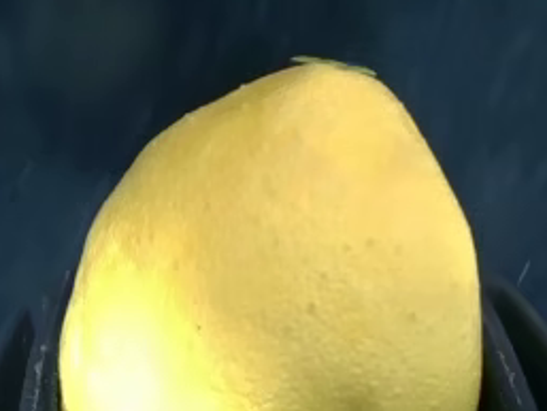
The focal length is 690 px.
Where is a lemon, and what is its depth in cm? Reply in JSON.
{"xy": [269, 341], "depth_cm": 8.4}
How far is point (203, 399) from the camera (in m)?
0.086
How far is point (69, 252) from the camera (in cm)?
16.3
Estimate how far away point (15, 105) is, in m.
0.147
